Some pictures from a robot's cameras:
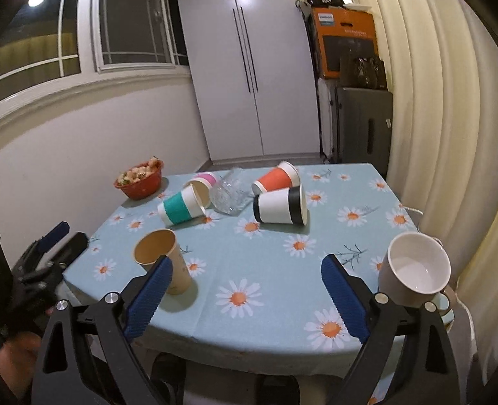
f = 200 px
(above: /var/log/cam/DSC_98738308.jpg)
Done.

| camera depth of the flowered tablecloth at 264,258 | 31 cm |
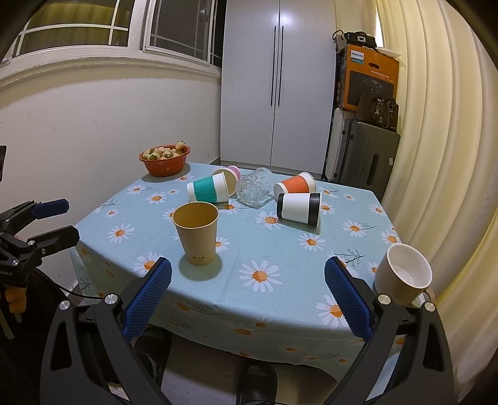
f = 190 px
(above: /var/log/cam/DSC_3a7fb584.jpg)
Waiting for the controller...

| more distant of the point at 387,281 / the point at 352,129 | The point at 352,129 |
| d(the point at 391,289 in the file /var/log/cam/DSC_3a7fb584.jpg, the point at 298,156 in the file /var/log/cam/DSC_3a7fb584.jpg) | 159 cm |
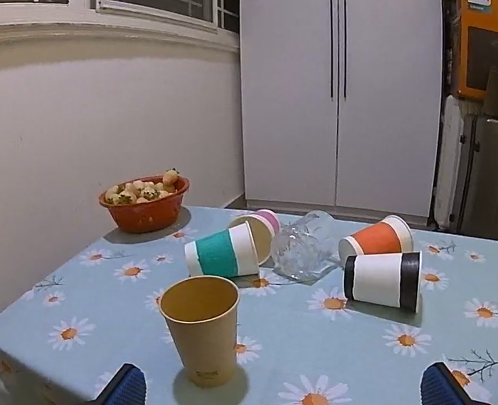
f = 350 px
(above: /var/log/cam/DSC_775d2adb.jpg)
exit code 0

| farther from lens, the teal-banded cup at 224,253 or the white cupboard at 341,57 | The white cupboard |
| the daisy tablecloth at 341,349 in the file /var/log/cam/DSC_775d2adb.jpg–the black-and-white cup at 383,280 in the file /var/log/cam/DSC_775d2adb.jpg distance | 10 cm |
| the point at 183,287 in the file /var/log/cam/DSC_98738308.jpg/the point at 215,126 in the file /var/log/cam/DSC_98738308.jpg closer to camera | The point at 183,287 in the file /var/log/cam/DSC_98738308.jpg |
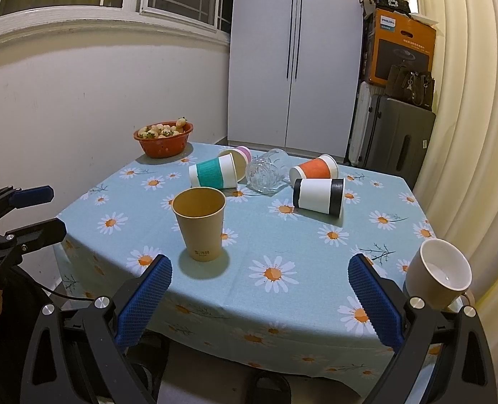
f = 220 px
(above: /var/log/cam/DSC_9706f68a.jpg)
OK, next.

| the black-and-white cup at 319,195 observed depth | 37 cm |
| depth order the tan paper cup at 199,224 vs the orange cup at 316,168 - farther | The orange cup |
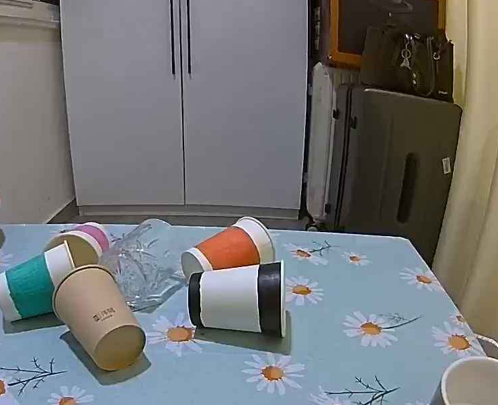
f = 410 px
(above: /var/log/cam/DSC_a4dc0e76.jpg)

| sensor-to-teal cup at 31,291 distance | 37 cm |
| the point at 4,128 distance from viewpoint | 120 cm |
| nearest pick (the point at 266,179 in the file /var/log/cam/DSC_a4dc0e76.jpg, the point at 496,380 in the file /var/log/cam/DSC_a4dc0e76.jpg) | The point at 496,380 in the file /var/log/cam/DSC_a4dc0e76.jpg |
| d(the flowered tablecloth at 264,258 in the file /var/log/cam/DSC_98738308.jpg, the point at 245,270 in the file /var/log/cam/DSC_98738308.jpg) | 4 cm |
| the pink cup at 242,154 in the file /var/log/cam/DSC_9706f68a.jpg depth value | 47 cm |
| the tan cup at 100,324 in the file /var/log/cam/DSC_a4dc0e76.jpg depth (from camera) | 31 cm |
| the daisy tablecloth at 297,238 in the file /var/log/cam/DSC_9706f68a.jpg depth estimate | 35 cm |
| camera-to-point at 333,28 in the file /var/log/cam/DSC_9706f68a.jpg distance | 112 cm |
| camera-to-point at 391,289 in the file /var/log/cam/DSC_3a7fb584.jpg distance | 20 cm |
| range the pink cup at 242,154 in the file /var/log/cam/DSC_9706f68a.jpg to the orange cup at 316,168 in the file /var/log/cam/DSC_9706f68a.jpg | 16 cm |
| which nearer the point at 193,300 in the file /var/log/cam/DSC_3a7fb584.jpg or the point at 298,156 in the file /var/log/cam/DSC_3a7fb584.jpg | The point at 193,300 in the file /var/log/cam/DSC_3a7fb584.jpg |
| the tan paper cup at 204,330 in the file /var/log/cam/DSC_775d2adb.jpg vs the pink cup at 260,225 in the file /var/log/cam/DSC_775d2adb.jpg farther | The pink cup |
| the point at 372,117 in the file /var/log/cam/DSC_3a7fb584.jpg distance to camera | 93 cm |
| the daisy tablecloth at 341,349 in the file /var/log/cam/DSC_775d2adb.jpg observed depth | 32 cm |
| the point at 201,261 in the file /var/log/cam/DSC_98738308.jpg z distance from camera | 32 cm |
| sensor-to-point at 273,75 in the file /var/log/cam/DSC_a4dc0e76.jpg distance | 162 cm |
